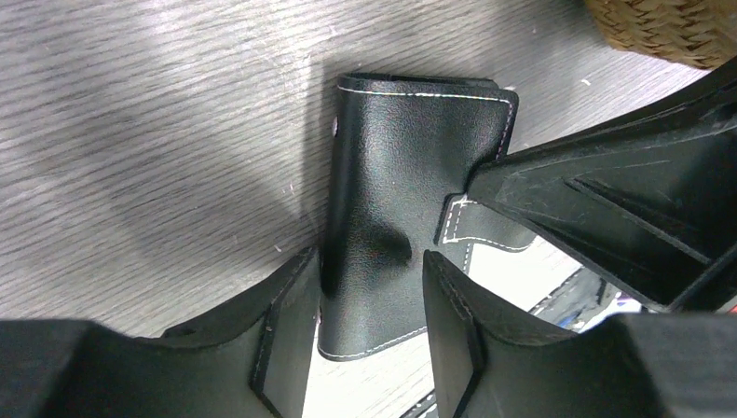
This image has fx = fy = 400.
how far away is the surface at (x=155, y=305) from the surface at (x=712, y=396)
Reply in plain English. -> It comes to 13.2 cm.
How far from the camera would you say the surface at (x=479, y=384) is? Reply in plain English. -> The surface at (x=479, y=384) sits about 6.8 cm away.
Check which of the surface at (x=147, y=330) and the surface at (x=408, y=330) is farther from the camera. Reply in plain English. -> My answer is the surface at (x=408, y=330).
